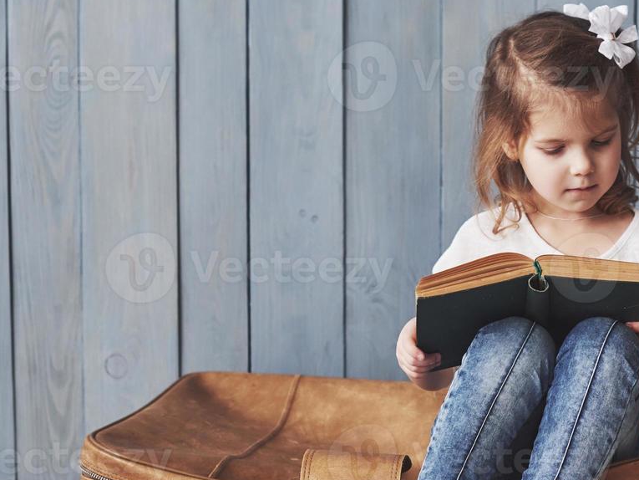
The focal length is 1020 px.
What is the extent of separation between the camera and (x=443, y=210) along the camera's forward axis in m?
1.81

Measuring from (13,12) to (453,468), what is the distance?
1.15 meters

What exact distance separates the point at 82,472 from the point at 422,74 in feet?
2.91

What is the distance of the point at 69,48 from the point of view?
184 centimetres

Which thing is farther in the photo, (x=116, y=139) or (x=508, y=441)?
(x=116, y=139)

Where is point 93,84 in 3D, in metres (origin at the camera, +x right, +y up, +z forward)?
(-0.39, 0.27, 1.84)

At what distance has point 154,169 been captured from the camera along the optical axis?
1839 mm

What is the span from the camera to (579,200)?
140 cm

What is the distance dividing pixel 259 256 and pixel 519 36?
0.64 metres

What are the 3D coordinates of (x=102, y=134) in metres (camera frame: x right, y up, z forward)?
(-0.38, 0.18, 1.84)

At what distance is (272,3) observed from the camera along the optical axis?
1.82m

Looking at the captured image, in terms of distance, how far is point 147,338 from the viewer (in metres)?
1.86

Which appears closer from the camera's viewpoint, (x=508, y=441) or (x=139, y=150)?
(x=508, y=441)

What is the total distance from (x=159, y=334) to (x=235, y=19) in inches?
22.5

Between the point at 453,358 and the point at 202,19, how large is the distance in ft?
2.72

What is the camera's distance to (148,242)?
6.05ft

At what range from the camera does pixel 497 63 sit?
1472 mm

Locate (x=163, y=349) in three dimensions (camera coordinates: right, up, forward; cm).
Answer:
(-28, -20, 186)

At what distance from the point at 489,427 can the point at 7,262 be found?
1010 mm

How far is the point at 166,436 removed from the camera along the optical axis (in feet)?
5.13
